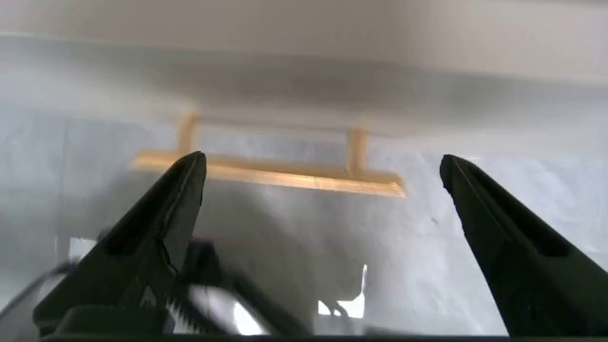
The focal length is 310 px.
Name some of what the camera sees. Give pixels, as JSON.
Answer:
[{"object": "gold handle", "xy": [271, 174]}]

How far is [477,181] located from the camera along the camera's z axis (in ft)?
0.34

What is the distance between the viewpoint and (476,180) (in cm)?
10.5
